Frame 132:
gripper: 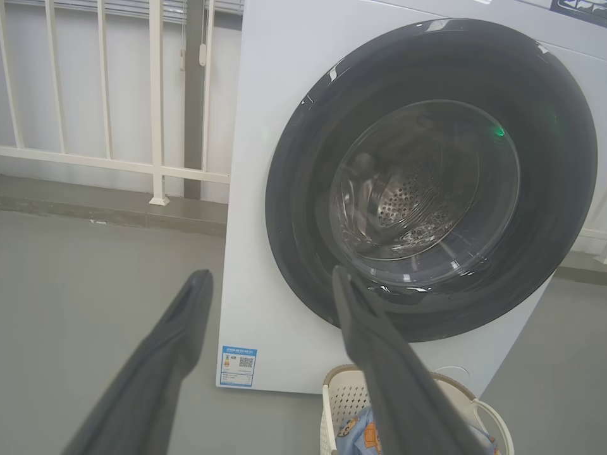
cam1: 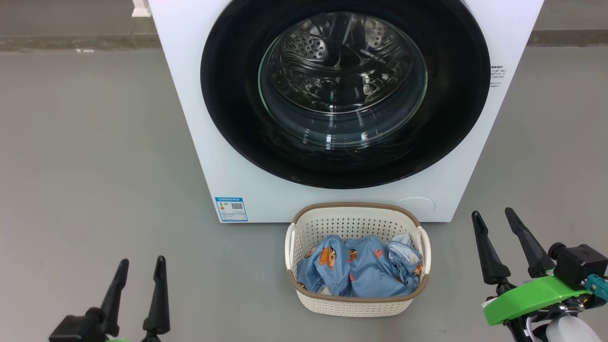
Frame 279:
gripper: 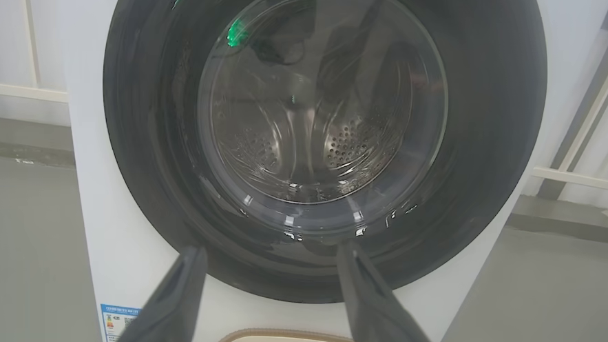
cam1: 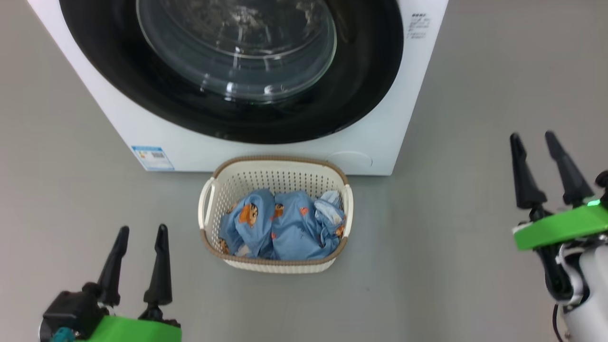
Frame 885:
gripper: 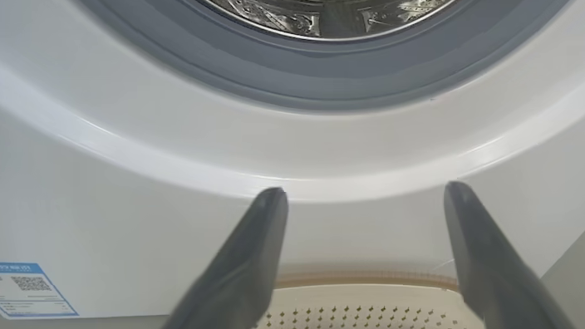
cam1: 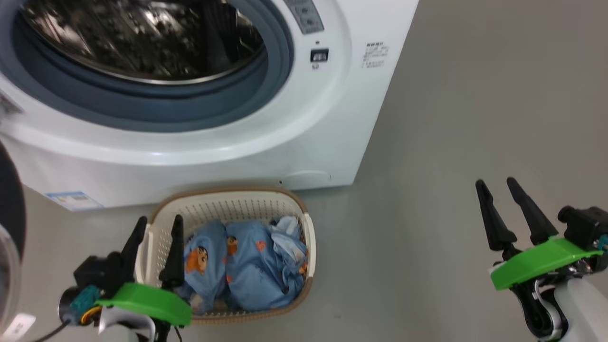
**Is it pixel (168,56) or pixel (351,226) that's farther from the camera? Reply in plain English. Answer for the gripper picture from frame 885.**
Pixel (351,226), by depth.

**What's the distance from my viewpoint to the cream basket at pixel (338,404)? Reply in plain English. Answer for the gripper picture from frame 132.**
59.7 cm, roughly.

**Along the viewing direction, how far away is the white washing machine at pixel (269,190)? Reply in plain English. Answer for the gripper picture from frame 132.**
I'd say 45.9 cm.

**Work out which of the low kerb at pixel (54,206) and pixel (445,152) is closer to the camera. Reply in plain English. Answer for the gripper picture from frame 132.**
pixel (445,152)

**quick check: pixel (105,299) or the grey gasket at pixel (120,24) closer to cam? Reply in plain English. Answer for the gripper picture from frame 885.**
Pretty sure it's the grey gasket at pixel (120,24).

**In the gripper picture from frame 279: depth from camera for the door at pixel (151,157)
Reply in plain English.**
Looks like 40.4 cm.

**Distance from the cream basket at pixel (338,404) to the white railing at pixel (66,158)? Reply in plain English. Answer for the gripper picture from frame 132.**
That's roughly 145.8 cm.

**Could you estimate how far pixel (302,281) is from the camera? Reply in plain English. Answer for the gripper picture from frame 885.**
I'd estimate 38.7 cm.

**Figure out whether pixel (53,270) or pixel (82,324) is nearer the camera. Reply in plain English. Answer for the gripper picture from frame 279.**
It looks like pixel (82,324) is nearer.

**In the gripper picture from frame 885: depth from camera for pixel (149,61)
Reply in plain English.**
Somewhere near 27.0 cm.

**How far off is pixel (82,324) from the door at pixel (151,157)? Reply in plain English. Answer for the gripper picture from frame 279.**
They're about 46.3 cm apart.

